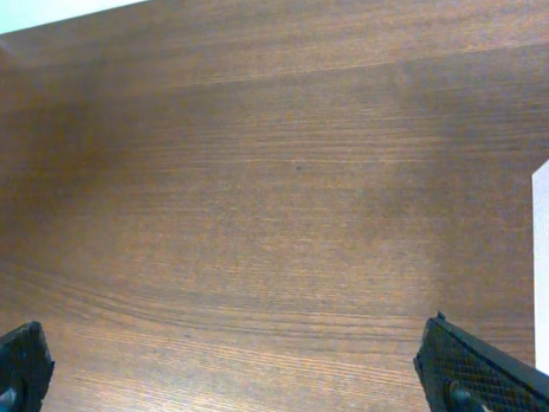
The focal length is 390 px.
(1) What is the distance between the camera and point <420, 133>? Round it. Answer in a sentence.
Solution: From the lens, point <420, 133> is about 36 centimetres away.
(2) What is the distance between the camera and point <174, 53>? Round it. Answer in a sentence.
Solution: From the lens, point <174, 53> is about 47 centimetres away.
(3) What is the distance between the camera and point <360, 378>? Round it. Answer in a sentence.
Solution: From the lens, point <360, 378> is about 32 centimetres away.
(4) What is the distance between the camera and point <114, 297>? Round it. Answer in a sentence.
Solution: From the lens, point <114, 297> is about 40 centimetres away.
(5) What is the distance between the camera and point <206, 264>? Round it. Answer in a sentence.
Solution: From the lens, point <206, 264> is about 38 centimetres away.
